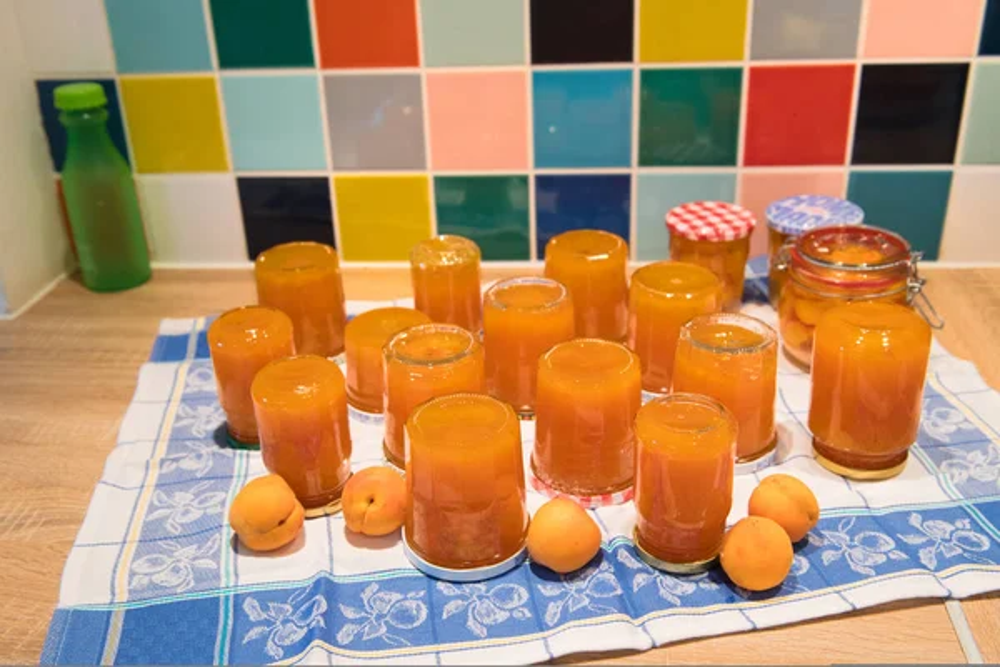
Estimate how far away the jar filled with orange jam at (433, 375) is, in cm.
108.8
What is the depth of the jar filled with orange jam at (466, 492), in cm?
94.0
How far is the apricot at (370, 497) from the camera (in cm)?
98.8
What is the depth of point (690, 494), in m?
0.938
